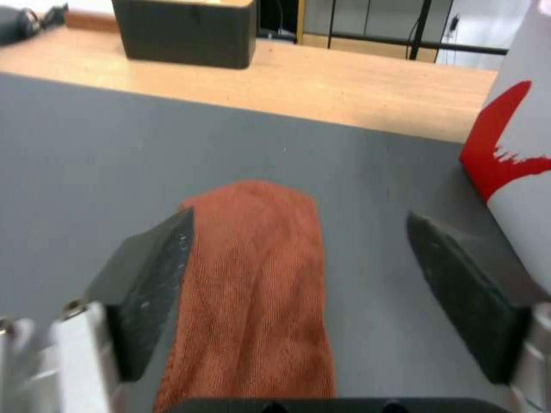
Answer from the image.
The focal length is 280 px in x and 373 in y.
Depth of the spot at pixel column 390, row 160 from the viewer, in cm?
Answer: approximately 35 centimeters
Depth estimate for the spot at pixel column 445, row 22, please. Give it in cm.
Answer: approximately 229 centimeters
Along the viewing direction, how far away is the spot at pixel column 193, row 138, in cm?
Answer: approximately 36 centimeters
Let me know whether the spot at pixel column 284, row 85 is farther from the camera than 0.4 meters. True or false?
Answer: true
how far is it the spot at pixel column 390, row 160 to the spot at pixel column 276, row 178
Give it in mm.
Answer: approximately 149 millimeters
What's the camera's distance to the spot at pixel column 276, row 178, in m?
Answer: approximately 0.32 meters
